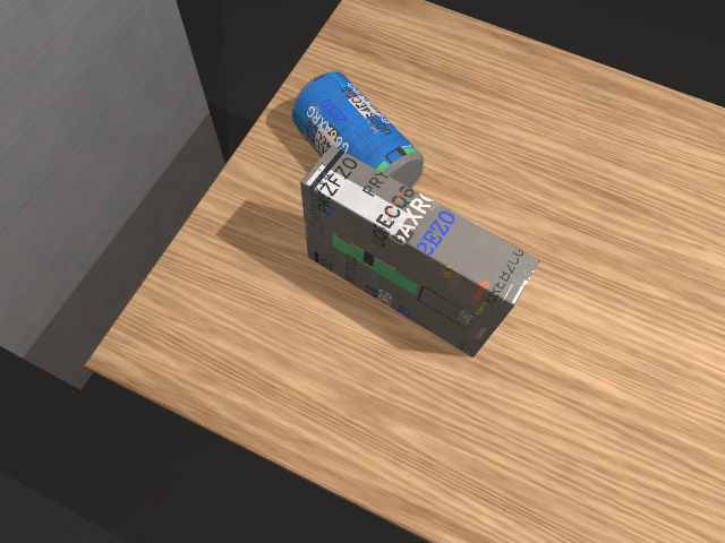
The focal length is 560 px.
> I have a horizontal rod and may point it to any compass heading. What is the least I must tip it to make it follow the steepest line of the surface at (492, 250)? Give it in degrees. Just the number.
0
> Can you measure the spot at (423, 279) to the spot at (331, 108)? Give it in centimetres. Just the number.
18.9
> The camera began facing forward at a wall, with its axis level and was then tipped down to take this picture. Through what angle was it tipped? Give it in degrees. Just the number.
65
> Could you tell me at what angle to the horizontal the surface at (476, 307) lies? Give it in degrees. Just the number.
90
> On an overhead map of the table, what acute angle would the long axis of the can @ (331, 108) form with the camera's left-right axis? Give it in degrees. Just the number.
52
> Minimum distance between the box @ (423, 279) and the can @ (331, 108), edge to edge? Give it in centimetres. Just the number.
2.3
